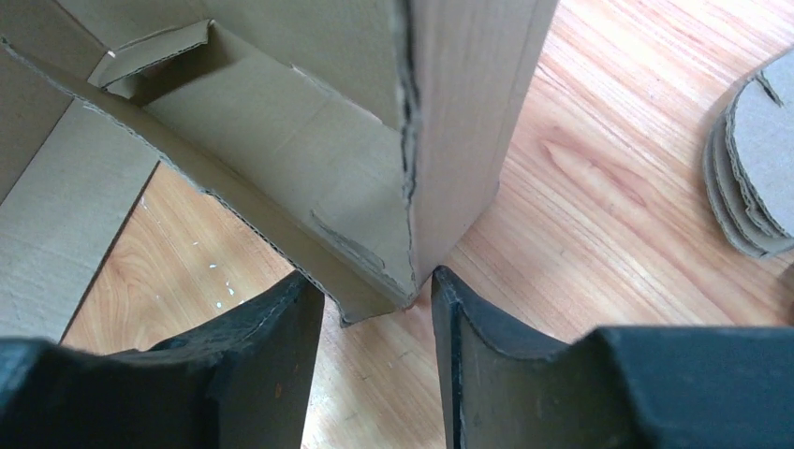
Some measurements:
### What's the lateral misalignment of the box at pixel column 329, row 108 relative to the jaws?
Probably 2.5 cm left.

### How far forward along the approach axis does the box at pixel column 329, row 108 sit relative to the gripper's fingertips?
8.4 cm.

